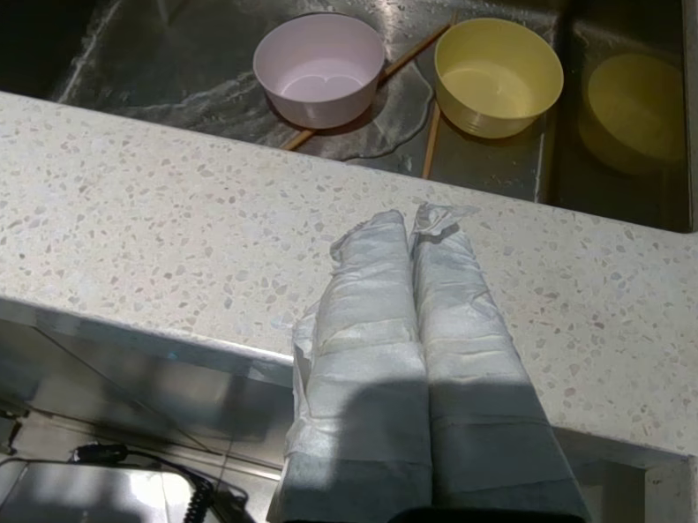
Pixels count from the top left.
Which has the larger depth value, the sink at (180, 63) or the speckled counter at (49, 205)? Answer in JSON. Answer: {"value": "sink"}
Which sits closer to the camera, the pink bowl at (318, 69) or the surface at (171, 512), in this frame? Answer in JSON. Answer: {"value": "pink bowl at (318, 69)"}
If I'm looking through this camera, how far away is the surface at (176, 201)? Give it in centimeters. Answer in JSON. Answer: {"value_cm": 25.0}
Work out how far the surface at (54, 88) is from the camera's viewpoint. Give it in centimeters. Answer in JSON. Answer: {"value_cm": 53.8}
Is the surface at (191, 332) set back farther from the camera than the yellow bowl at (498, 75)? Answer in JSON. Answer: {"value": false}
